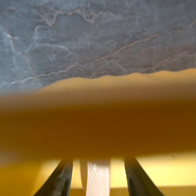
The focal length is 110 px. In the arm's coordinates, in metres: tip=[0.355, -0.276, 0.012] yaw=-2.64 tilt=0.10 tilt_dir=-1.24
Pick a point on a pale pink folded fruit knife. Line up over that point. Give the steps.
Pale pink folded fruit knife: at (98, 178)
Where the gripper would land: (96, 159)
Error right in the image ≈ 0.001 m
Error up in the image ≈ -0.012 m
Image right, in the arm's axes = (cos(yaw), sin(yaw)) = (cos(-2.64), sin(-2.64)) = (-0.877, -0.481)
Image up, in the arm's axes = (-sin(yaw), cos(yaw)) = (0.481, -0.877)
Move = error right · image right + error up · image up = 0.001 · (-0.877, -0.481) + (-0.012) · (0.481, -0.877) = (-0.007, 0.010) m
Target = tip + move = (0.355, -0.276) + (-0.007, 0.010) = (0.348, -0.266) m
Distance to move = √((-0.007)² + 0.010²) = 0.012 m
Lined up before moving (within 0.02 m)? 0.012 < 0.02, so yes
